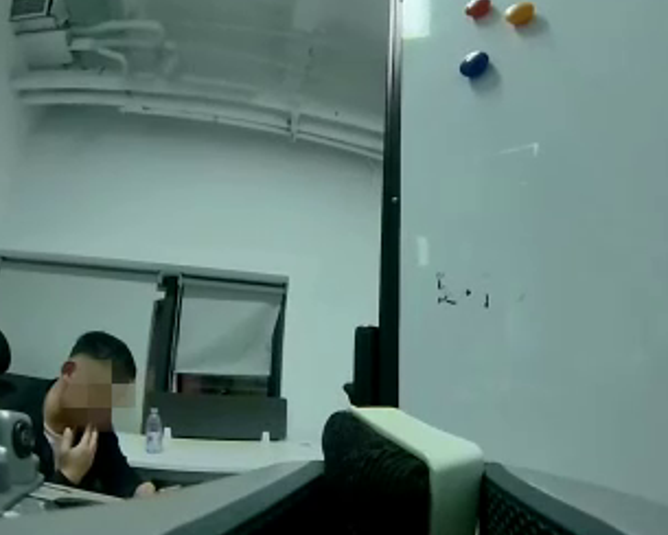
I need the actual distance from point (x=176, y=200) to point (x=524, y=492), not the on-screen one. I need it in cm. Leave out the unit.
245
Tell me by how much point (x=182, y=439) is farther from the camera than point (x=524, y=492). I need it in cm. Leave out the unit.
159
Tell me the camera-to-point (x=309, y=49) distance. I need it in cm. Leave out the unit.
231
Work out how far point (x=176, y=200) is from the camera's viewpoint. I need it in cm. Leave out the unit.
219
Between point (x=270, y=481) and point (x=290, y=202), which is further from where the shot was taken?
point (x=290, y=202)
